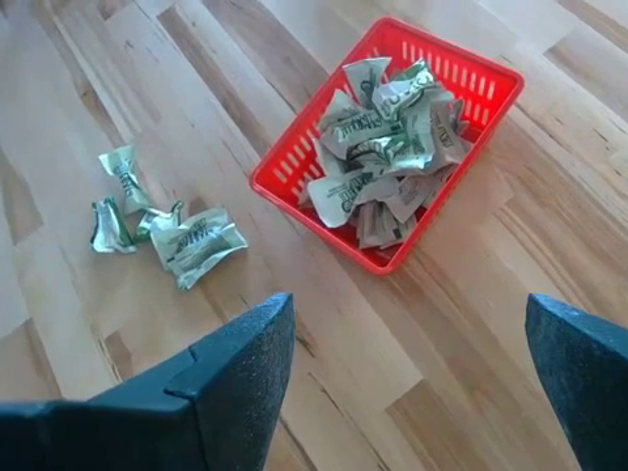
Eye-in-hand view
Q1. What translation, sideways and vertical only, points the jaws at the red basket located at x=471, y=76? Use a full sentence.
A1. To face the red basket head-on, the hand should translate 5 centimetres right and 6 centimetres up.

Q2. Say whether the arm needs to shift left or right to align with the smaller wrapper located at x=111, y=240. Use a full sentence.
A2. Relative to the end effector, the smaller wrapper located at x=111, y=240 falls on the left.

Q3. Along the gripper's axis, how far is the red basket ahead of the jaws? Use a full sentence.
A3. In the pointing direction, the distance still to close between the jaws and the red basket is 21 centimetres.

Q4. What advance is still needed to bring the fingertips level with the smaller wrapper located at x=111, y=240? Use a full sentence.
A4. Along the tool axis, the smaller wrapper located at x=111, y=240 sits beyond the tool tip by 22 centimetres.

